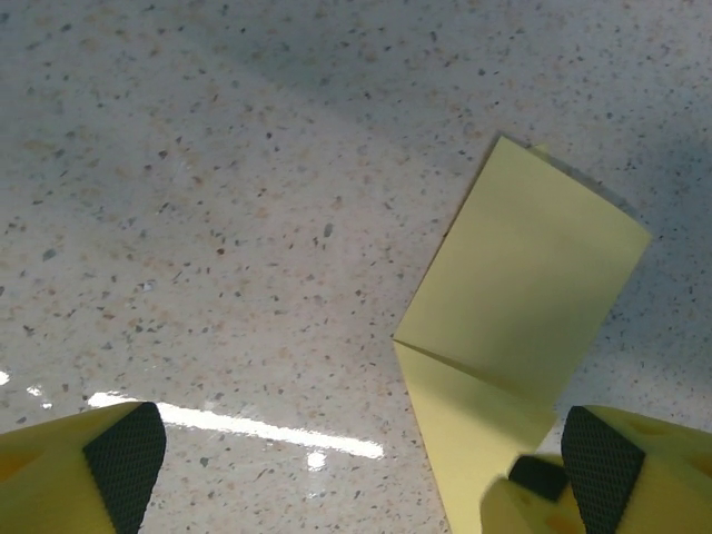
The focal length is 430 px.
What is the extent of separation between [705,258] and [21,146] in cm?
33.0

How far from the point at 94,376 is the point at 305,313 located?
0.079 metres

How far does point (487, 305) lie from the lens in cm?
20.4

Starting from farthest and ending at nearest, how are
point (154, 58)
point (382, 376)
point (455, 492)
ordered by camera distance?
1. point (455, 492)
2. point (382, 376)
3. point (154, 58)

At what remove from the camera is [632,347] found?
243 mm

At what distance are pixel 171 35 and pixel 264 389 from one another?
0.133 meters

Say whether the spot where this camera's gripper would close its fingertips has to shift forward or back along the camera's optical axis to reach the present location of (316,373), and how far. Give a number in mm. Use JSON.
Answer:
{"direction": "forward", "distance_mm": 89}

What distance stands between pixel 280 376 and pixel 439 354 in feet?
0.241

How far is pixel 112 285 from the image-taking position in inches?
5.88

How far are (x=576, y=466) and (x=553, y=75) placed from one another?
6.59 inches

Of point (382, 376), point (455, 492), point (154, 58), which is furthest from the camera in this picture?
point (455, 492)

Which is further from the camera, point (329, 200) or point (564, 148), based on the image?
point (564, 148)

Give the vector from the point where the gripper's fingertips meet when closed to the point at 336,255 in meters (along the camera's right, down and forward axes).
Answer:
(-0.009, -0.039, 0.081)

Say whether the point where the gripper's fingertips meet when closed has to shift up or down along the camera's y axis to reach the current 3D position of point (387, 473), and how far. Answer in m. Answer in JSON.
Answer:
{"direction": "down", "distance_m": 0.064}

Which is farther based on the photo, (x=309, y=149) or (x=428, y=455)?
(x=428, y=455)

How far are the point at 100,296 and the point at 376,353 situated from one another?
0.357 feet

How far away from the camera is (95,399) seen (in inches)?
6.09

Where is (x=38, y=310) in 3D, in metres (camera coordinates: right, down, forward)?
(-0.106, 0.015, 0.143)

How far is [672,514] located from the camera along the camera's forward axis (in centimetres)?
6.3

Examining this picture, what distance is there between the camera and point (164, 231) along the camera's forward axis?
0.497ft

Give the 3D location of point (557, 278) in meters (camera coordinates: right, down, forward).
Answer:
(0.100, 0.006, 0.215)

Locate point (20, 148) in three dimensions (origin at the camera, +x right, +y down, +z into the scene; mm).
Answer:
(-104, -37, 133)

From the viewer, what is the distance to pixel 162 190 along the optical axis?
149mm

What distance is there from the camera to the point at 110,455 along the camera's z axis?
0.076 m

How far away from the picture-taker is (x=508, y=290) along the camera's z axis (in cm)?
20.6

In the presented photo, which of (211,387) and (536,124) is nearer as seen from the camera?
(211,387)

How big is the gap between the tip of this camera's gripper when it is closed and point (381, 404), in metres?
0.106
